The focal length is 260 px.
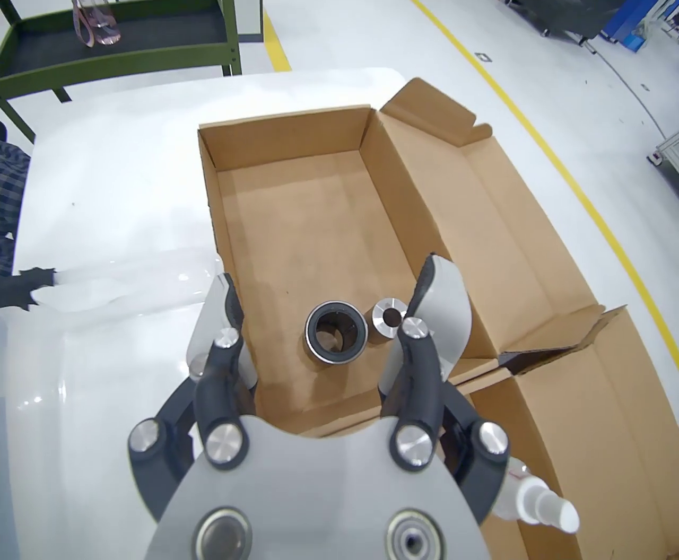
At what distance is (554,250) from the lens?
356 millimetres

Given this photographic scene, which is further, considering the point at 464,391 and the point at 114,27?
the point at 114,27

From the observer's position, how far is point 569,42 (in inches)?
91.99

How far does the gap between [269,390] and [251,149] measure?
0.918ft

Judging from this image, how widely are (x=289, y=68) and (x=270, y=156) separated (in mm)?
1445

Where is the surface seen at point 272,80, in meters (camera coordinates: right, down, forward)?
(-0.093, -0.317, 0.410)

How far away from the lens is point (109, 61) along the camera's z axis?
58.9 cm

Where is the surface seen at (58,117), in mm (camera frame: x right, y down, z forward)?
(-397, -228, 341)

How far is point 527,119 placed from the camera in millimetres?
1547

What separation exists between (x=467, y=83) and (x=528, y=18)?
6.328 ft

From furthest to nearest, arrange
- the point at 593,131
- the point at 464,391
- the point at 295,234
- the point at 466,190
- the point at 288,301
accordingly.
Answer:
the point at 593,131
the point at 466,190
the point at 295,234
the point at 288,301
the point at 464,391

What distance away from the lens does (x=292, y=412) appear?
0.24m

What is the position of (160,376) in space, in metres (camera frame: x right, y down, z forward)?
(-0.163, 0.102, 0.244)

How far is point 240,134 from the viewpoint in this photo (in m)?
0.29

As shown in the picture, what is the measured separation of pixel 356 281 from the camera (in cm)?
29.6

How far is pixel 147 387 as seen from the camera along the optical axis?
23.9cm

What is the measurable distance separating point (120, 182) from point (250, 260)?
0.672ft

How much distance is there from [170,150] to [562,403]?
54.2cm

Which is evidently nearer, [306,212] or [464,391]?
[464,391]

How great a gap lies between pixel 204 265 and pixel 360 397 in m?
0.18

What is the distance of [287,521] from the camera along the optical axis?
1.82 inches

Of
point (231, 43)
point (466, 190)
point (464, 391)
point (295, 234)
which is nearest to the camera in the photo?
point (464, 391)

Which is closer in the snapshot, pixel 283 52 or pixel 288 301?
pixel 288 301
